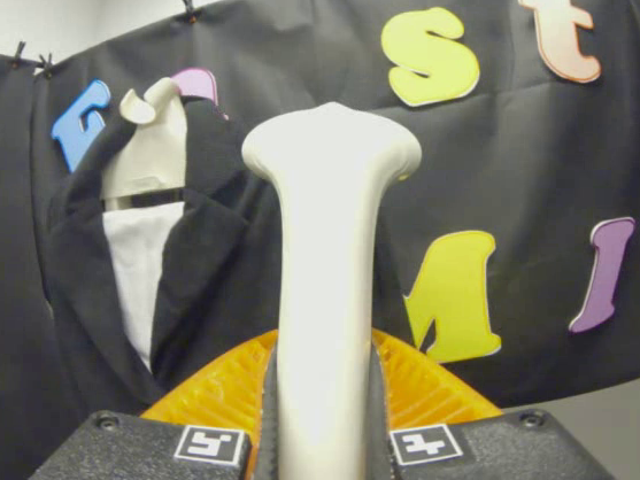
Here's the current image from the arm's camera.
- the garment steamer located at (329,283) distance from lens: 12 centimeters.
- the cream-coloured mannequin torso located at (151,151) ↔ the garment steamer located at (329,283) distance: 31 centimeters.
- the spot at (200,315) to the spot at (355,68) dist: 64 centimeters.
